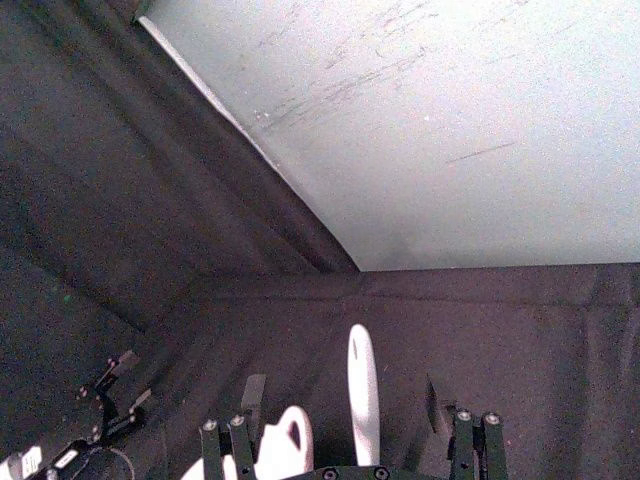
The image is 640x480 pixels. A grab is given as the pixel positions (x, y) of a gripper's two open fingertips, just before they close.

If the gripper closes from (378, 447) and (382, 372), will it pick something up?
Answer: No

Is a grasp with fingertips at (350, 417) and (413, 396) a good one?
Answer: Yes

